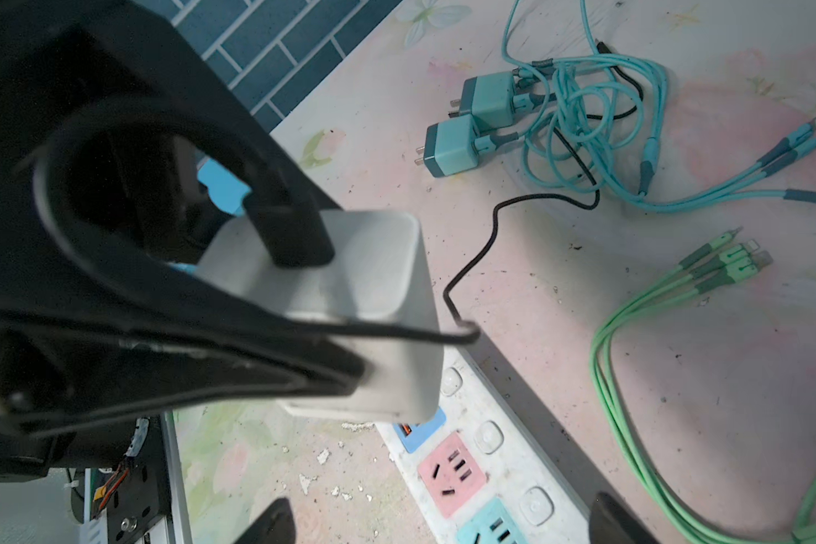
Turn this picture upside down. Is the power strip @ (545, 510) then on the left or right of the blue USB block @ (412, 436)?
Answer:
left
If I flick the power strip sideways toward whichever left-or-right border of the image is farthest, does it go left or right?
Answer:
left
